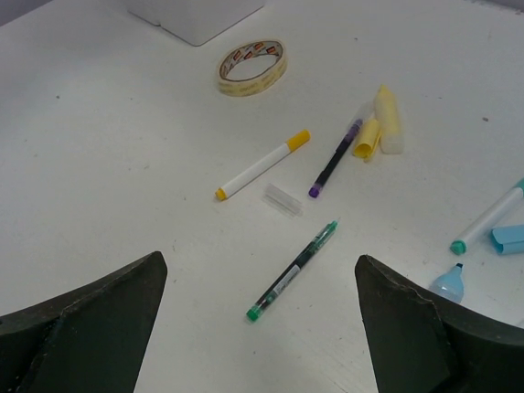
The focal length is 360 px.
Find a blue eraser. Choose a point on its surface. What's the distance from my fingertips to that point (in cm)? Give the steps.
Where the fingertips would meet: at (259, 263), depth ≈ 14.9 cm
Blue eraser: at (518, 238), depth ≈ 29.8 cm
Forward = object depth - fingertip depth = 29.8 - 14.9 = 14.9 cm
Right of the fingertips ≈ 21.1 cm
Down from the fingertips ≈ -0.5 cm
Distance = √(forward² + right² + down²) = √(14.9² + 21.1² + (-0.5)²) = 25.8 cm
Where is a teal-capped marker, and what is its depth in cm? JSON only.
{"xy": [494, 214], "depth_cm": 32.4}
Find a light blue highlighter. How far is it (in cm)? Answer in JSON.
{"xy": [448, 284], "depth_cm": 28.3}
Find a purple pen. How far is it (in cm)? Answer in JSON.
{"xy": [334, 162], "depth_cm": 36.5}
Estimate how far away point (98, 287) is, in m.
0.103
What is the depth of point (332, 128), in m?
0.401
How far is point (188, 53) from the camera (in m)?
0.501
